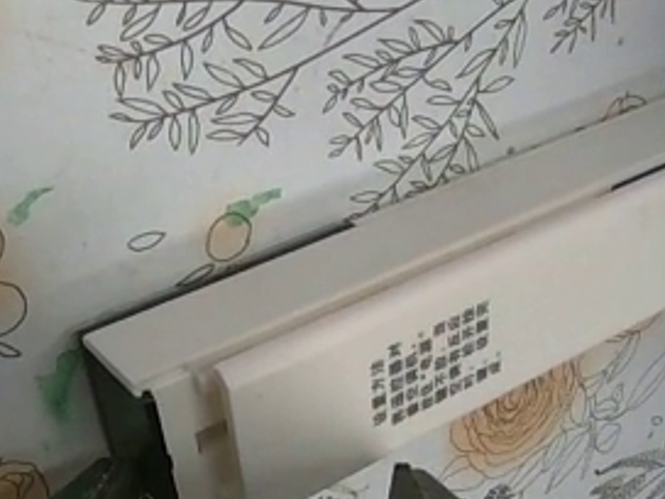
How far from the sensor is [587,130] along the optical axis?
0.635ft

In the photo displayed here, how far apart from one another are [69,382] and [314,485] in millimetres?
41

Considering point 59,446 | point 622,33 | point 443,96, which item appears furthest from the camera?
point 622,33

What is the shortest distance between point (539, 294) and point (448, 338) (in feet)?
0.065

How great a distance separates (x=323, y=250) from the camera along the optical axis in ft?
0.513

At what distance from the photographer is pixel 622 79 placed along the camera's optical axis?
19.8 centimetres

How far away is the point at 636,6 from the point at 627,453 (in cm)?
11.5

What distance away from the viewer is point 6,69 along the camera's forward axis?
12.7cm

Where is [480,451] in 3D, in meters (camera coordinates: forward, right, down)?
(0.213, 0.033, 0.045)

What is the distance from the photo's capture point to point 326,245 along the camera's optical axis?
0.518ft

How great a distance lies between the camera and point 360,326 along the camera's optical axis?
0.457ft

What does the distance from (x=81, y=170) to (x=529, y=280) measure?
0.072 m

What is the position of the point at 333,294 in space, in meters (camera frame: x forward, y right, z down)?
(0.144, 0.000, 0.007)

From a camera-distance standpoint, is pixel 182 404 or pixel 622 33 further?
pixel 622 33

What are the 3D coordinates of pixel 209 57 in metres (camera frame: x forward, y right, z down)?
(0.144, -0.018, -0.028)

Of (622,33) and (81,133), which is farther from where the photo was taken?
(622,33)

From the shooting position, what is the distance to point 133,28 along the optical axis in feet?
0.445

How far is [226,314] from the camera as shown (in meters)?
0.140

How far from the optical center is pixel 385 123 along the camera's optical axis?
0.548 ft

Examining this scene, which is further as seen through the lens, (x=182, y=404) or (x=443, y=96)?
(x=443, y=96)

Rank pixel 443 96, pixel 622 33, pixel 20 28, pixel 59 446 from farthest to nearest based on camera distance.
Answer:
pixel 622 33, pixel 443 96, pixel 59 446, pixel 20 28

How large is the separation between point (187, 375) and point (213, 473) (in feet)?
0.056

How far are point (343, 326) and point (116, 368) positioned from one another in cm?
3.3
